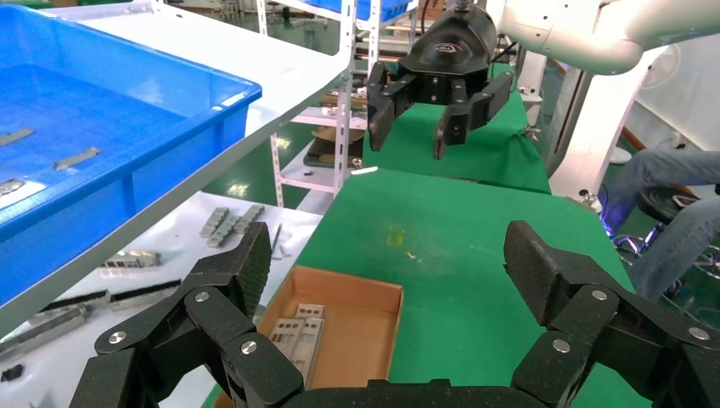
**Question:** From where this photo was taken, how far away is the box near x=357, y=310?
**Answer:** The box near x=357, y=310 sits about 586 mm away.

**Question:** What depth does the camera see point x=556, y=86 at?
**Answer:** It's 3928 mm away.

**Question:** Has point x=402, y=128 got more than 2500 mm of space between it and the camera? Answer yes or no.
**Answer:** no

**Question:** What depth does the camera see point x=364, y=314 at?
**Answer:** Maybe 581 mm.

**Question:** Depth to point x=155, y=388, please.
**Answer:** Depth: 94 mm.

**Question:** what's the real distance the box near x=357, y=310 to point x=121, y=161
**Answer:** My estimate is 408 mm.

